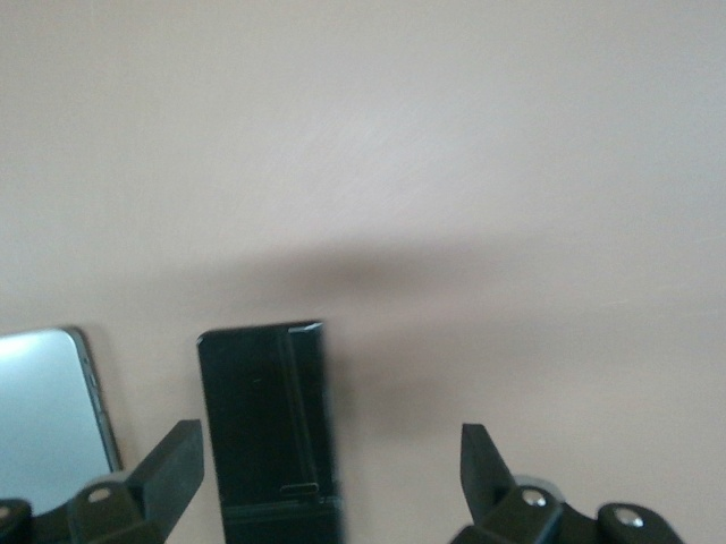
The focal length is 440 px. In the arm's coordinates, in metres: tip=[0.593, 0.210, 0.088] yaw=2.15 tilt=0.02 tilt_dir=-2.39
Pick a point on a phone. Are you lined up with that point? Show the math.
Phone: at (57, 442)
Spot straight below the gripper: (346, 362)
Offset right in the image ~ -0.169 m
Offset up in the image ~ -0.045 m
Image right, in the arm's axes = (cos(yaw), sin(yaw)) = (cos(2.15), sin(2.15)) = (-0.547, 0.837)
Image up, in the arm's axes = (-sin(yaw), cos(yaw)) = (-0.837, -0.547)
Move = offset right * image right + offset up * image up = -0.169 * (-0.547, 0.837) + (-0.045) * (-0.837, -0.547) = (0.130, -0.117) m
New position = tip + move = (0.593, 0.210) + (0.130, -0.117) = (0.723, 0.093) m
Length of the move = sqrt(0.130**2 + (-0.117)**2) = 0.175 m
Lined up (within 0.02 m)? 0.175 >= 0.02, so no
